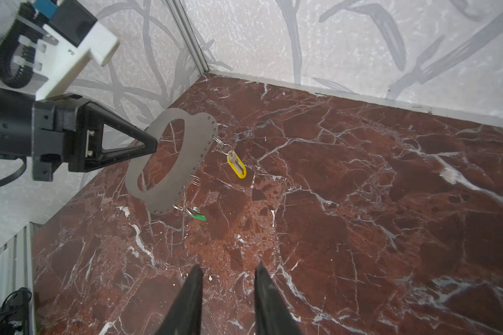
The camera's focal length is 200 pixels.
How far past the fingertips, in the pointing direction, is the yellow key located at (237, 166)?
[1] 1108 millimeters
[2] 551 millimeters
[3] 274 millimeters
3
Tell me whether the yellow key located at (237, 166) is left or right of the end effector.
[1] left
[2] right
2
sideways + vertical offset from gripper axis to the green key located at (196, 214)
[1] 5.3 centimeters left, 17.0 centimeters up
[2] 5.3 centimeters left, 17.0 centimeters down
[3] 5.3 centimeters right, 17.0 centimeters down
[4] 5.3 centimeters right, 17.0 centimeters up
2
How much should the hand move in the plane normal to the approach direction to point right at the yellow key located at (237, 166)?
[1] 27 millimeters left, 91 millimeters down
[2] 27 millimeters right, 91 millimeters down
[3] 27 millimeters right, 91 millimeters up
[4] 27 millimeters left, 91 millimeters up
2
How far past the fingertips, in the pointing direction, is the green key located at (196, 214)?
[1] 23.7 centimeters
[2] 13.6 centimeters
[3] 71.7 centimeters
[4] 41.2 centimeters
1
